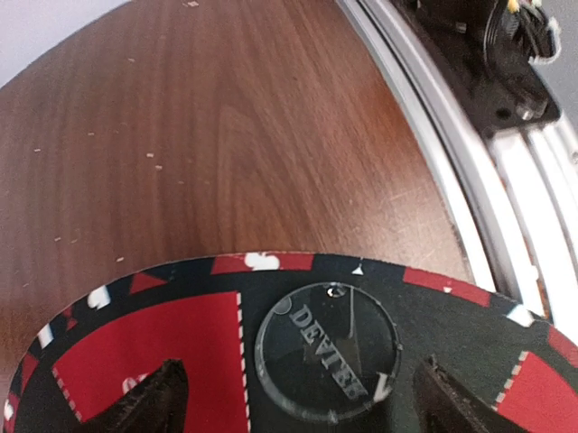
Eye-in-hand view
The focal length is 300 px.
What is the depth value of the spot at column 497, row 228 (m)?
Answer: The depth is 0.127 meters.
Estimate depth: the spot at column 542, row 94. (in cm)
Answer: The depth is 13.5 centimeters.
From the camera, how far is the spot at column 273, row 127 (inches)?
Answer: 6.1 inches, roughly.
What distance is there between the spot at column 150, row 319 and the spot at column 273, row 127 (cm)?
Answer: I get 11.7 centimeters.
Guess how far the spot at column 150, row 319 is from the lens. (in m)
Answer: Around 0.133 meters.
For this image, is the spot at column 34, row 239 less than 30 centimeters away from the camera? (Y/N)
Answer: Y
